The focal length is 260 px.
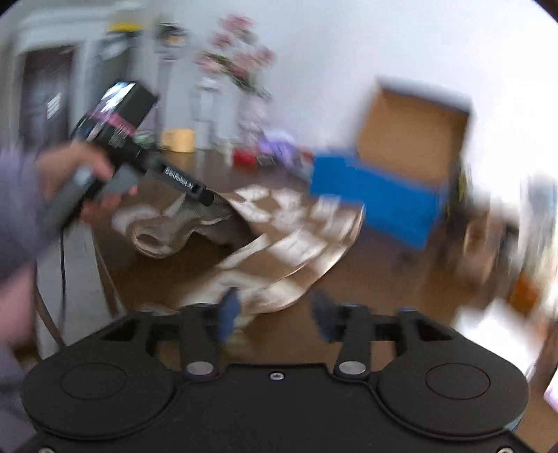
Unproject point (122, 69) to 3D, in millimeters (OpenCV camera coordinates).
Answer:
(-1668, -1719, 2015)

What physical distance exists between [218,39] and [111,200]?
1008mm

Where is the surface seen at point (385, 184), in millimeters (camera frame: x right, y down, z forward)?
(215, -87, 474)

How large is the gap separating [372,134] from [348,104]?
0.211 m

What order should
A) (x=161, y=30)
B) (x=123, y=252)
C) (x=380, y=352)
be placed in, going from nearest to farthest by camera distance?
(x=380, y=352) < (x=123, y=252) < (x=161, y=30)

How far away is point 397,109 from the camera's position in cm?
68.1

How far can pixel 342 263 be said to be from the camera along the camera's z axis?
38.7cm

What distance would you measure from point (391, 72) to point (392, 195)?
53.0 centimetres

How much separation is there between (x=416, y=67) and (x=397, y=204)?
1.769 feet

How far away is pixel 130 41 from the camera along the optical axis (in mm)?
1893

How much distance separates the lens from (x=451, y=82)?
552 mm

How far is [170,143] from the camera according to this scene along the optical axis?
90.9 cm

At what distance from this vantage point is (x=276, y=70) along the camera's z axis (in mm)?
999

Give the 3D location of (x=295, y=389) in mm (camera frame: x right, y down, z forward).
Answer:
(4, 36, 49)

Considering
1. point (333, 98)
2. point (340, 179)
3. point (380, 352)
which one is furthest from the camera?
point (333, 98)

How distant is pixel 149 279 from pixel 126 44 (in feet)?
9.777

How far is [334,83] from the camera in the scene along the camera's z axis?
0.845 m

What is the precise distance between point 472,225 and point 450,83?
1.740 ft

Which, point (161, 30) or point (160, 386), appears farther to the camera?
point (161, 30)

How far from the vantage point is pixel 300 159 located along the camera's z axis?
2.955ft

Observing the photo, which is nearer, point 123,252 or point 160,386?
point 160,386

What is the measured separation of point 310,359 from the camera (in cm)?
22.5

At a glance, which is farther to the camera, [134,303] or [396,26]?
[396,26]
